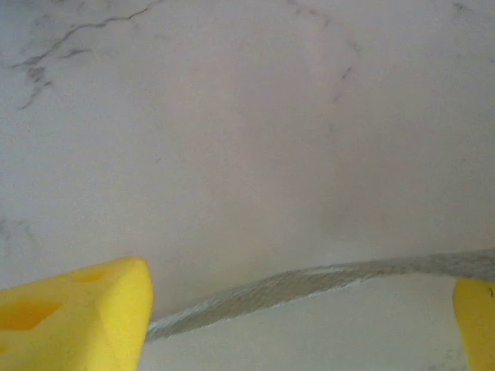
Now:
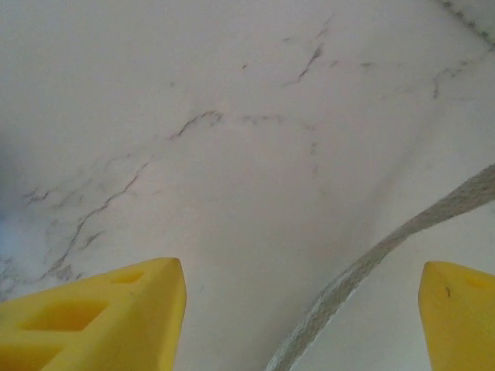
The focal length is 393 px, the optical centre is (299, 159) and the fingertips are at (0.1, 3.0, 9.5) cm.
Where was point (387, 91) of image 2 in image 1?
[467, 50]
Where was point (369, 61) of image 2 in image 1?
[466, 4]
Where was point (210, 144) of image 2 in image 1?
[239, 12]
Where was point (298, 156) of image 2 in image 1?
[327, 73]
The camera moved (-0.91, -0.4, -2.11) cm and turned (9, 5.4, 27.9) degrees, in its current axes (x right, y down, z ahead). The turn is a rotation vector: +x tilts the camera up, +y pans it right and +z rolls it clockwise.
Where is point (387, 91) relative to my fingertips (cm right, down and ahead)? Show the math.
Match in image 1: (467, 50)
Lens distortion: small
With the camera's turn undone = (467, 50) rotated by (-9, -5.4, -27.9) degrees = (369, 62)
Shift in y = 62 - 91 = -29 px
Pixels from centre = 62 - 159 = -97 px
Depth = (focal length · move down - pixels from centre · move ahead) / shift = (393 · (-0.4) - (-97) · (-2.11)) / (-29) = (-157.2 - 204.67) / (-29) = -361.87 / (-29) = 12.5 cm
Right of the camera = (x - centre x) · depth / focal length = (387 - 299) · 12.5 / 393 = 2.8 cm
Down from the camera = (y - centre y) · depth / focal length = (91 - 159) · 12.5 / 393 = -2.2 cm
From the fingertips = (right, down, depth) - fingertips = (2.8, -2.2, 12.5) - (0.1, 3.0, 9.5) = (2.7, -5.2, 3.0) cm
Between the fingers? no
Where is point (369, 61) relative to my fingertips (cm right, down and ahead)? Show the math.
Match in image 1: (466, 4)
Lens distortion: small
With the camera's turn undone = (466, 4) rotated by (-9, -5.4, -27.9) degrees = (348, 27)
Shift in y = 27 - 61 = -34 px
Pixels from centre = 27 - 159 = -132 px
Depth = (focal length · move down - pixels from centre · move ahead) / shift = (393 · (-0.4) - (-132) · (-2.11)) / (-34) = (-157.2 - 278.52) / (-34) = -435.72 / (-34) = 12.8 cm
Right of the camera = (x - centre x) · depth / focal length = (369 - 299) · 12.8 / 393 = 2.3 cm
Down from the camera = (y - centre y) · depth / focal length = (61 - 159) · 12.8 / 393 = -3.2 cm
From the fingertips = (right, down, depth) - fingertips = (2.3, -3.2, 12.8) - (0.1, 3.0, 9.5) = (2.2, -6.2, 3.3) cm
Between the fingers? no
